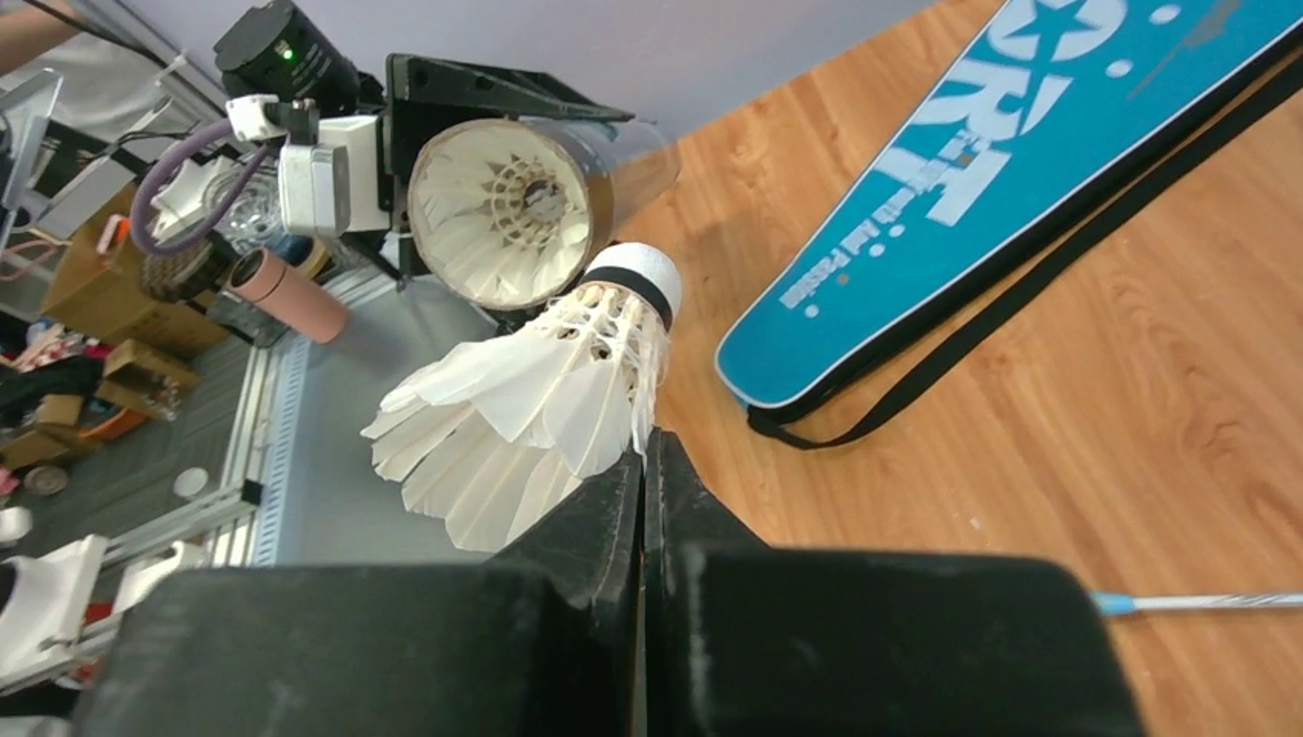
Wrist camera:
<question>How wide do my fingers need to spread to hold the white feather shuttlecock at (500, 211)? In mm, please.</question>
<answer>Looks like 68 millimetres.</answer>
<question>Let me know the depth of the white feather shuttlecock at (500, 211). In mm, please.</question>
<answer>That's 247 millimetres.</answer>
